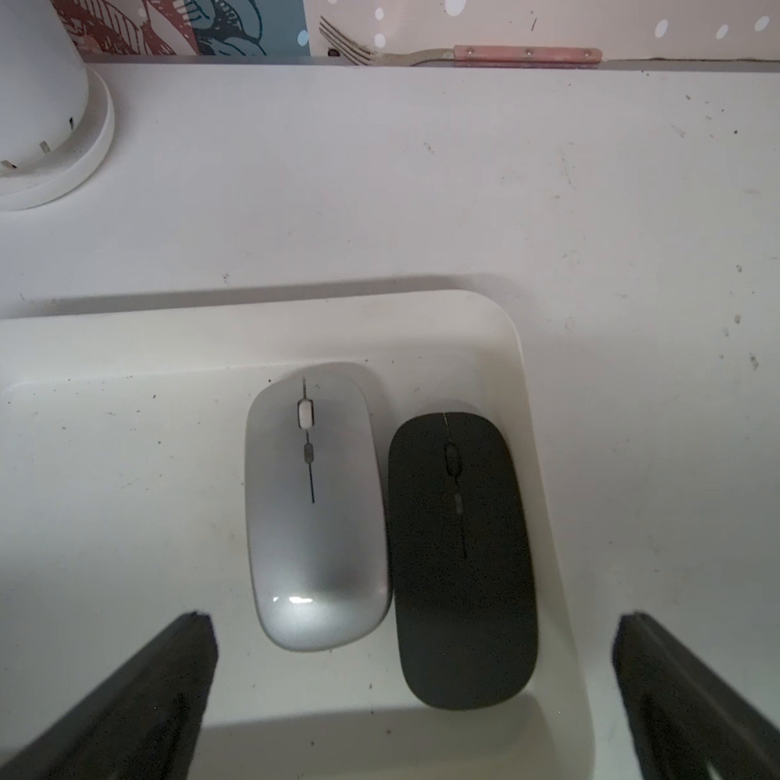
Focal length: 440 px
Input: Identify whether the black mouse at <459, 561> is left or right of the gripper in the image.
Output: Pretty sure it's right.
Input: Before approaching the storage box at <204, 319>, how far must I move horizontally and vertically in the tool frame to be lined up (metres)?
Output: To center the storage box at <204, 319> on the tool axis, the gripper moves 0.097 m left and 0.023 m up.
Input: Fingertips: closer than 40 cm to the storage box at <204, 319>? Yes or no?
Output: Yes.
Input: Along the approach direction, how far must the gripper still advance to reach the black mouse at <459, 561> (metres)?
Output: Approx. 0.066 m.
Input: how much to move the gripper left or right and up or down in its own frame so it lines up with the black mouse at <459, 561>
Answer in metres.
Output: Move the gripper 0.019 m right and 0.050 m down.
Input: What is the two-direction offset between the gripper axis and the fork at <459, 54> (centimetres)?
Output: To line the gripper up with the fork at <459, 54> in its own frame, it should move 3.6 cm right and 15.3 cm up.
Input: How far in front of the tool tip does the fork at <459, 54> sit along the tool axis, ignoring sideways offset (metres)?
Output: Close to 0.357 m.
